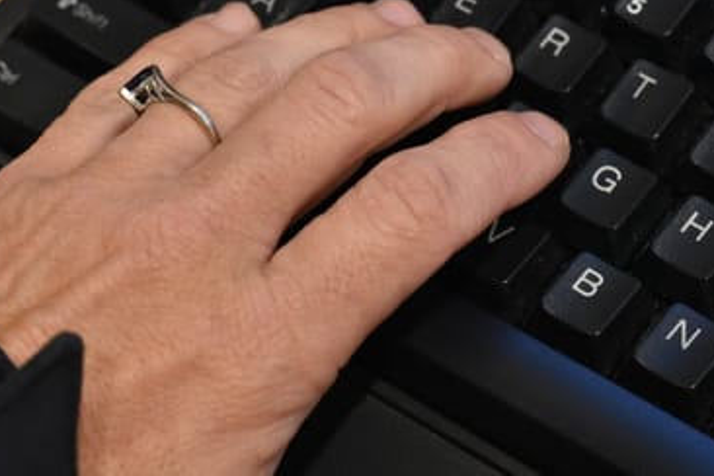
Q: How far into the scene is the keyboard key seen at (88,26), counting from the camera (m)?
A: 0.590 m
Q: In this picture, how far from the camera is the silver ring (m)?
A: 0.574 m
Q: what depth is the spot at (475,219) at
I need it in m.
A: 0.552 m
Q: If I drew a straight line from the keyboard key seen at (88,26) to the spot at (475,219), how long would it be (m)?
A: 0.095 m
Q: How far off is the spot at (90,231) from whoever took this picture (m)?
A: 0.558 m
